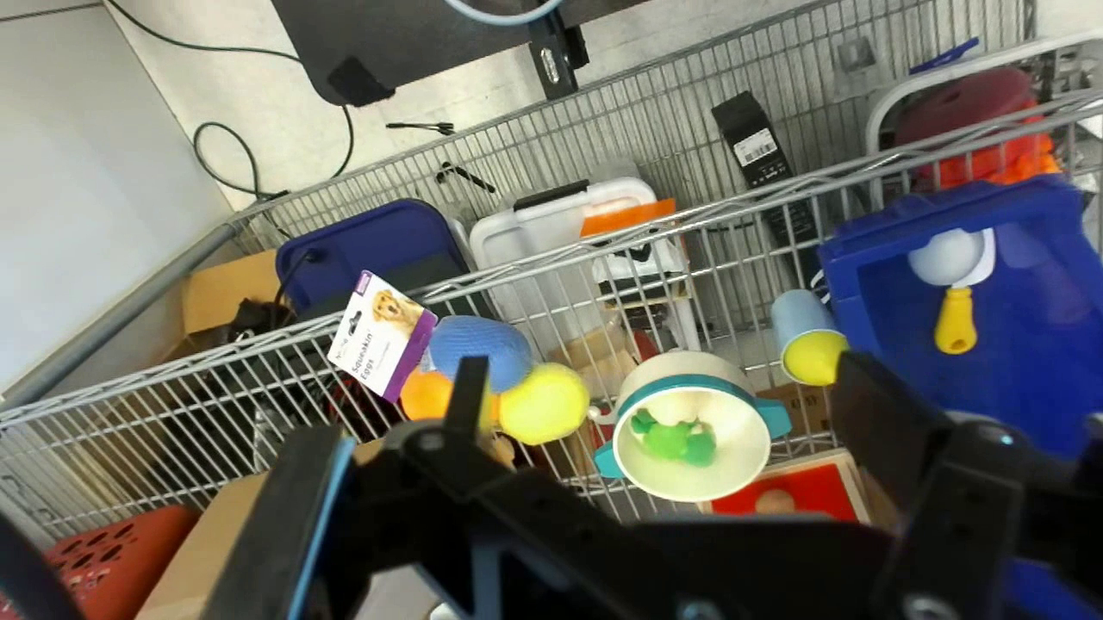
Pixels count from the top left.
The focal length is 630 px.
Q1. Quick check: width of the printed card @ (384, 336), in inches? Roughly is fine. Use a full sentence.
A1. The estimated width of the printed card @ (384, 336) is 3 inches.

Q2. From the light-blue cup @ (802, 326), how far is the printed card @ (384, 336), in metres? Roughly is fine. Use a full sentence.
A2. The distance from the light-blue cup @ (802, 326) to the printed card @ (384, 336) is 0.33 metres.

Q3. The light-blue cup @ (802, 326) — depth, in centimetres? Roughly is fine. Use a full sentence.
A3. The camera sees the light-blue cup @ (802, 326) at a depth of 44 centimetres.

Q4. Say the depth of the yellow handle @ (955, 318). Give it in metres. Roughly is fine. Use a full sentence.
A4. The distance from the camera to the yellow handle @ (955, 318) is 0.46 metres.

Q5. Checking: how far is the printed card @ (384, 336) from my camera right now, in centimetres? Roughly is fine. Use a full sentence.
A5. In this image, the depth of the printed card @ (384, 336) is roughly 54 centimetres.

